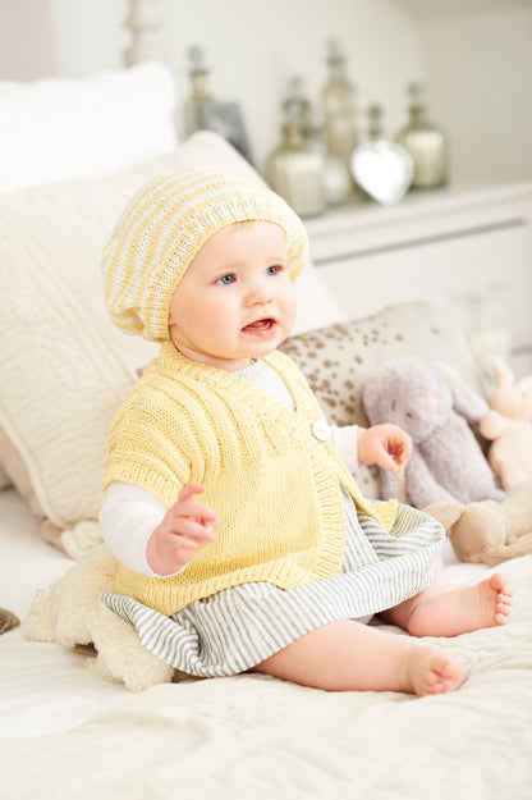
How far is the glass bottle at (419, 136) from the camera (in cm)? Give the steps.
Edges: (410, 83), (441, 187)
Real size ≈ 28.2 cm
Size in pixels = √((441 − 410)² + (187 − 83)²) = 109 px
Focal length ≈ 990 px
Distance = focal length × real size ÷ size in pixels = 990 × 28.2 ÷ 109 = 256.1 cm
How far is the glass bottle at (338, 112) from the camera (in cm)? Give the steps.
Edges: (337, 40), (346, 167)
Real size ≈ 33.5 cm
Size in pixels = √((346 − 337)² + (167 − 40)²) = 127 px
Distance = focal length × real size ÷ size in pixels = 990 × 33.5 ÷ 127 = 261.1 cm
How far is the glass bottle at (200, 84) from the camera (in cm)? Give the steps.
Edges: (198, 45), (195, 132)
Real size ≈ 20.7 cm
Size in pixels = √((198 − 195)² + (132 − 45)²) = 87 px
Distance = focal length × real size ÷ size in pixels = 990 × 20.7 ÷ 87 = 235.6 cm
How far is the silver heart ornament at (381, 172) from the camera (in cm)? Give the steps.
Edges: (382, 138), (383, 205)
Real size ≈ 16.8 cm
Size in pixels = √((383 − 382)² + (205 − 138)²) = 67 px
Distance = focal length × real size ÷ size in pixels = 990 × 16.8 ÷ 67 = 248.2 cm
